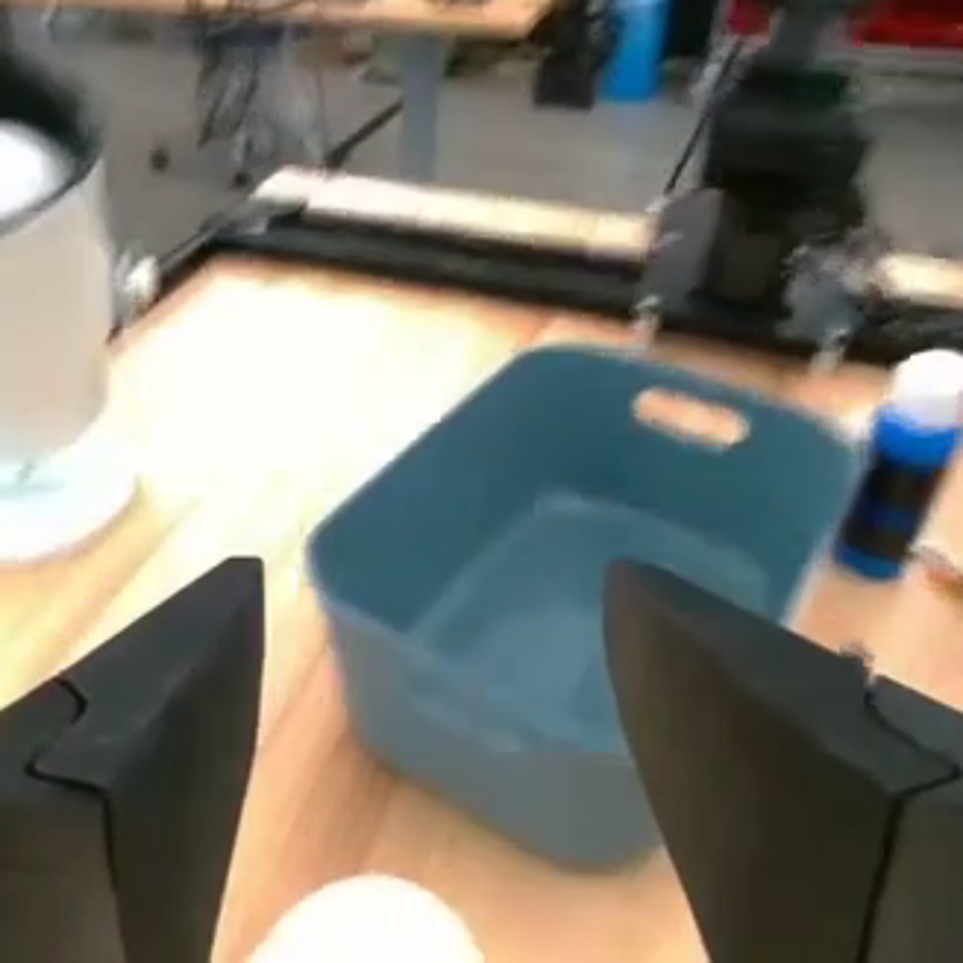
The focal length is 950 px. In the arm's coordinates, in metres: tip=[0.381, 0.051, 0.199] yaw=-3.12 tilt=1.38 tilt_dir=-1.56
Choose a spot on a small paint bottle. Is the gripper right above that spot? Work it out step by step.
Small paint bottle: at (917, 433)
Where the gripper would land: (413, 869)
Gap right in the picture ≈ 0.219 m
Gap up in the picture ≈ 0.243 m
Picture right, in the arm's axes = (cos(yaw), sin(yaw)) = (cos(-3.12), sin(-3.12)) = (-1.000, -0.022)
Picture up, in the arm's axes = (-sin(yaw), cos(yaw)) = (0.022, -1.000)
Move = gap right × picture right + gap up × picture up = 0.219 × (-1.000, -0.022) + 0.243 × (0.022, -1.000) = (-0.214, -0.248) m
Target = tip + move = (0.381, 0.051) + (-0.214, -0.248) = (0.167, -0.197) m
Length of the move = √((-0.214)² + (-0.248)²) = 0.328 m
Lined up (within 0.02 m)? 0.328 ≥ 0.02, so no
